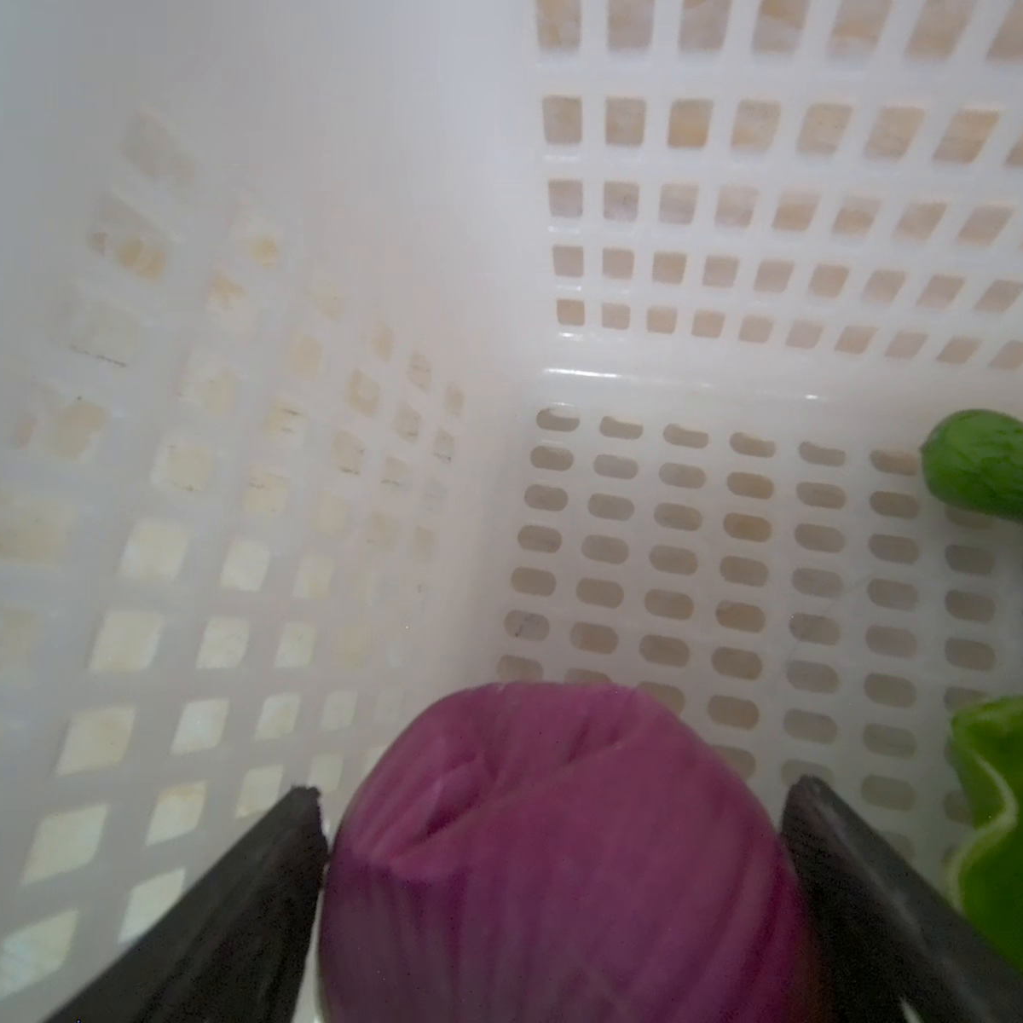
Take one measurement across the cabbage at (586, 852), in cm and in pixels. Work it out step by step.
Actual span: about 6.5 cm
Endpoints: (332, 852), (784, 852)
Span in pixels = 784 - 332 = 452 px
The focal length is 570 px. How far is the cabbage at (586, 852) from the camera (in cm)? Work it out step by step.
Distance = focal length * actual span / span in pixels = 570 * 6.5 / 452 = 8.2 cm
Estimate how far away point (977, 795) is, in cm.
11.4
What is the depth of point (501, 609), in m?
0.15
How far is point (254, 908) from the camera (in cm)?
7.3
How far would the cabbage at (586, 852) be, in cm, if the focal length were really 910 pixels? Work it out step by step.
Distance = focal length * actual span / span in pixels = 910 * 6.5 / 452 = 13.1 cm
